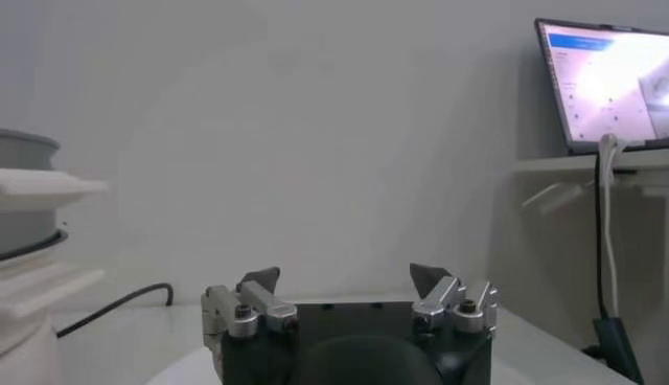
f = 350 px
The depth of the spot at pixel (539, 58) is 62.0 cm.
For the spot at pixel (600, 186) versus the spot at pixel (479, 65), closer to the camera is the spot at pixel (600, 186).
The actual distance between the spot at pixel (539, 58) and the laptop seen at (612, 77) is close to 11.7 cm.
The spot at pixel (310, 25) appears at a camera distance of 53.3 cm.
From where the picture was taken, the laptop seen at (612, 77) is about 57.1 cm away.
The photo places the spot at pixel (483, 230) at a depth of 61.5 cm.
